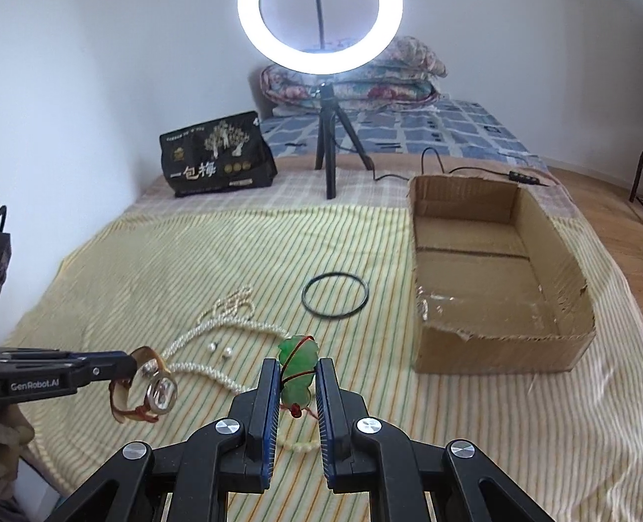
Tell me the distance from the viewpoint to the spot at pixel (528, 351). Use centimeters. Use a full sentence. The range from the camera to the spot at pixel (528, 351) is 18.6 centimeters.
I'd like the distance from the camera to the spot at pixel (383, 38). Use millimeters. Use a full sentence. From the viewpoint of this photo, the spot at pixel (383, 38) is 365 millimeters away.
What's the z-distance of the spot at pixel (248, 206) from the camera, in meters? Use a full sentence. The spot at pixel (248, 206) lies at roughly 0.512 meters from the camera.
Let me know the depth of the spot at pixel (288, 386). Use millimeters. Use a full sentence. Measured from the camera, the spot at pixel (288, 386) is 115 millimeters away.
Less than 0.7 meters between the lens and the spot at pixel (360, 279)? Yes
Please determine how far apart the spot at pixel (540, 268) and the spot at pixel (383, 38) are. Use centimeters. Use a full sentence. The 3D distance between the spot at pixel (540, 268) and the spot at pixel (383, 38) comes to 38.1 centimeters.
